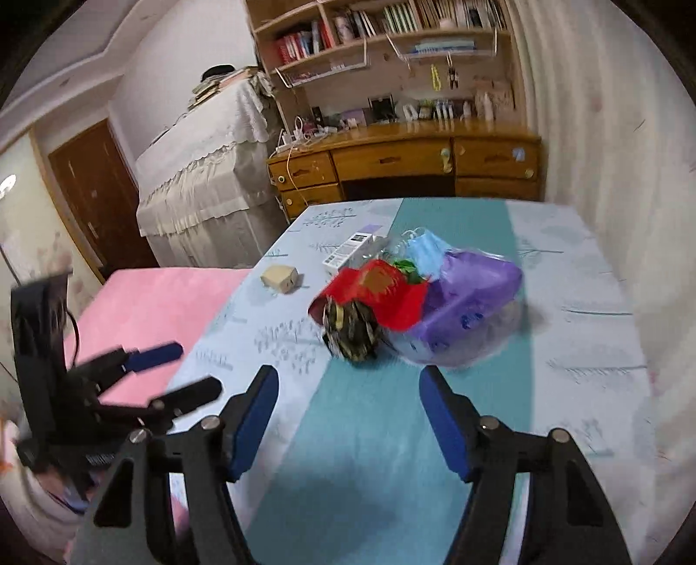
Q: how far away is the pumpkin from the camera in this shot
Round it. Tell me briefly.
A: I can't see the pumpkin here.
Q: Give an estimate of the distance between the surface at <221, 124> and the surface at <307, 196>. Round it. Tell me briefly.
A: About 67 centimeters.
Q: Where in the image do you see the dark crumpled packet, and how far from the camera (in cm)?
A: <352, 330>, 26 centimeters
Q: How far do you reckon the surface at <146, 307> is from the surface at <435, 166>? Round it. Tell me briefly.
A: My estimate is 123 centimeters.
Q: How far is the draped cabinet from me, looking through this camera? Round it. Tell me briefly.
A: 122 centimeters or so.
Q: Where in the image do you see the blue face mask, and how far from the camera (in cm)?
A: <428, 252>, 37 centimeters
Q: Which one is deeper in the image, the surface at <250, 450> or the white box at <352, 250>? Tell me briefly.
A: That would be the white box at <352, 250>.
